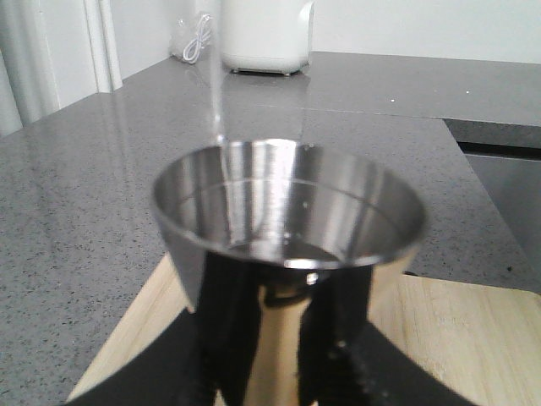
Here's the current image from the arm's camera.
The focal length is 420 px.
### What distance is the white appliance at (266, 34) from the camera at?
0.899m.

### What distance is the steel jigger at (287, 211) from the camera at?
0.093m.

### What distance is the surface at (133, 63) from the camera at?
0.904m.

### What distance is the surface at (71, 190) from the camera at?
0.448m.

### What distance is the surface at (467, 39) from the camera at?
1.176m.

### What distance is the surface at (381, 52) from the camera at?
1.223m.

